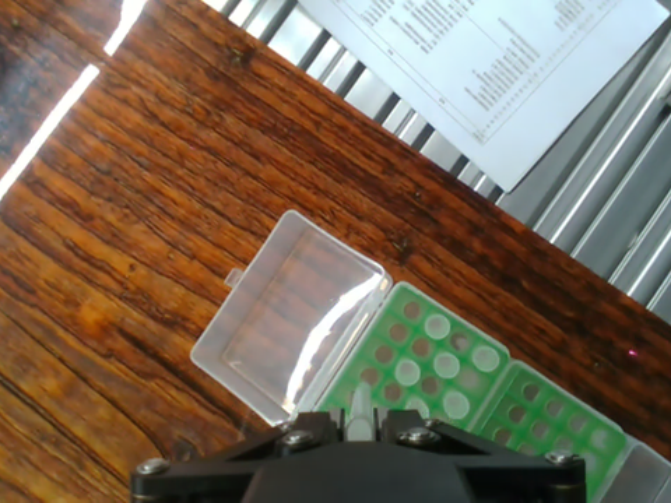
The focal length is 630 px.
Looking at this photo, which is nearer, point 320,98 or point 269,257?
point 269,257

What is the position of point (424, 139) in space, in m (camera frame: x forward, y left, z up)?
(0.533, -0.076, 0.096)

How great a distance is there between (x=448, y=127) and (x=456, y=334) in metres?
0.211

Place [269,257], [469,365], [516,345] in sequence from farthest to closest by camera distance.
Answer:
[516,345], [269,257], [469,365]

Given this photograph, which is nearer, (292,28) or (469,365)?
(469,365)

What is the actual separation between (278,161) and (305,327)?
141 mm

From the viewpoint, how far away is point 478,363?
380 mm

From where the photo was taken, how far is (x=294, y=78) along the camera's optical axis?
1.760ft

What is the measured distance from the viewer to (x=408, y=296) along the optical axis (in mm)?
398

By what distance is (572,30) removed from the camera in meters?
0.532

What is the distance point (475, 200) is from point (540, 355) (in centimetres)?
14.1

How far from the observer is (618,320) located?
524mm

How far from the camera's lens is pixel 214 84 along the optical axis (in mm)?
537

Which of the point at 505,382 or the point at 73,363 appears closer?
the point at 505,382

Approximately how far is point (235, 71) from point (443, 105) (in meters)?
0.178

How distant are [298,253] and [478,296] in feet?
0.512

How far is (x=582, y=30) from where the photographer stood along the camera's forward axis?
532mm

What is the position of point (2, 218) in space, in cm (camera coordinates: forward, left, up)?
(53.7, 27.3, 2.7)

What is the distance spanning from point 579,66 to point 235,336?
0.364 metres

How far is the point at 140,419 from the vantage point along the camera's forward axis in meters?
0.531

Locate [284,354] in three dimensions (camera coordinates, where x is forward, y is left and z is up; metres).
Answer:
(0.521, 0.042, -0.084)

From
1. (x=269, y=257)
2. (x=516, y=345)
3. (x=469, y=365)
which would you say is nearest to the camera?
(x=469, y=365)

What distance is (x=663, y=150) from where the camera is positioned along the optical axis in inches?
20.86
